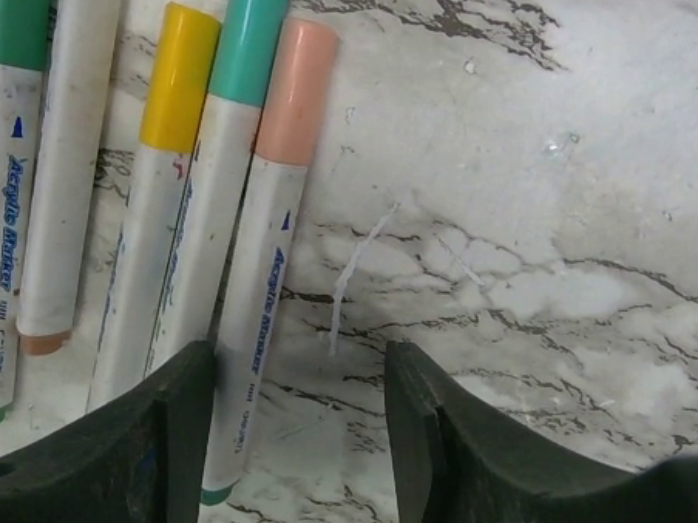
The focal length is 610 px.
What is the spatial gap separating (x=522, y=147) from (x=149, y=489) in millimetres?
109

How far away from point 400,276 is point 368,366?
0.026m

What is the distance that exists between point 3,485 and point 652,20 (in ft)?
0.495

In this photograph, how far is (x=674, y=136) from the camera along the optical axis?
0.145 m

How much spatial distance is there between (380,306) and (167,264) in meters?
0.054

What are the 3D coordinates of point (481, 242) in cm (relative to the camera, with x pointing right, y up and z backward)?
(3.2, 0.4, -15.1)

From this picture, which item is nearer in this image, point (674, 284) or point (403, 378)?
point (403, 378)

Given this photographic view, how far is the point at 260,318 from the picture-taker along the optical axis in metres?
0.145

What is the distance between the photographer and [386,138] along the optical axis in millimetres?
144

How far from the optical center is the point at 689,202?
0.490 ft

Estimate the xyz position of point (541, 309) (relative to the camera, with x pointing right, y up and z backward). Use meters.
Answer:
(0.049, -0.012, -0.156)

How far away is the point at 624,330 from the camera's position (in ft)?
0.517

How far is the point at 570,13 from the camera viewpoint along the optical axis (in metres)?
0.138

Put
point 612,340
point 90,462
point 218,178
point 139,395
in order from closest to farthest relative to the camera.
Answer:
1. point 90,462
2. point 139,395
3. point 218,178
4. point 612,340

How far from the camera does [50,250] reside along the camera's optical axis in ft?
0.457

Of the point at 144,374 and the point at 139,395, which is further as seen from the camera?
the point at 144,374

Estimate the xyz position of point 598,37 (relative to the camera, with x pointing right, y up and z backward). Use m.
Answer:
(0.056, 0.050, -0.139)

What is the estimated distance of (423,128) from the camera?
144 mm

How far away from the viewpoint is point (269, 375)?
159 mm

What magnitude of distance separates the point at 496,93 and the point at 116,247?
0.097 metres

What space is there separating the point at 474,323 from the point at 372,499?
0.192 ft

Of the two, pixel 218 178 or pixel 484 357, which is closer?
pixel 218 178

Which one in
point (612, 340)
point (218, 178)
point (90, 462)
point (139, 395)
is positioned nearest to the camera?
point (90, 462)
